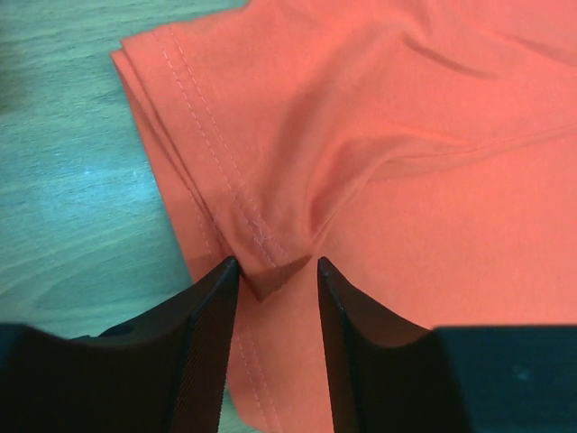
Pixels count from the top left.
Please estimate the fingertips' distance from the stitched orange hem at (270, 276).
approx. 0.011 meters
